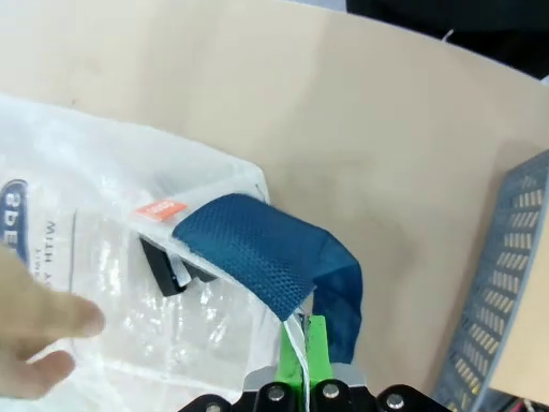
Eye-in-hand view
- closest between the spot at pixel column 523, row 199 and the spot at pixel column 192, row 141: The spot at pixel column 523, row 199.
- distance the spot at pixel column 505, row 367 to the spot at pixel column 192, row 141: 0.373 m.
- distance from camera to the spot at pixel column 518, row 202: 0.268 m.
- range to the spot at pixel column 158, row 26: 0.398 m.
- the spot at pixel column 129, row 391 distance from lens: 0.353 m.
